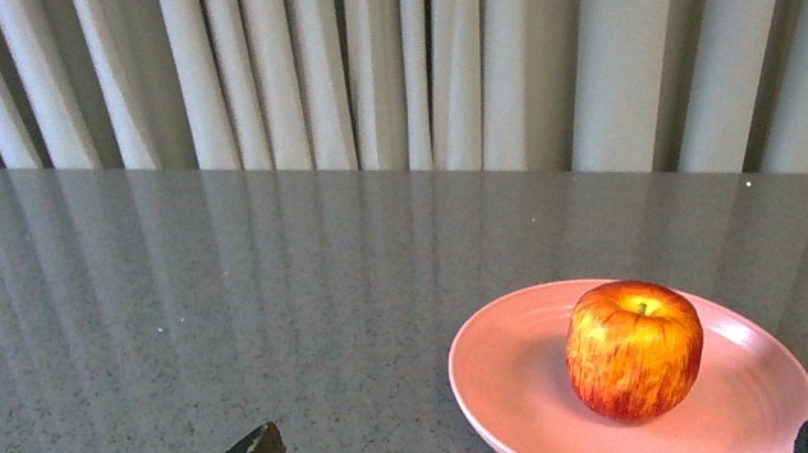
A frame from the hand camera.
### Does the apple appear somewhere other than right of the photo's centre?
no

### Is the gripper's right side, from the camera's view, the side facing the apple?
yes

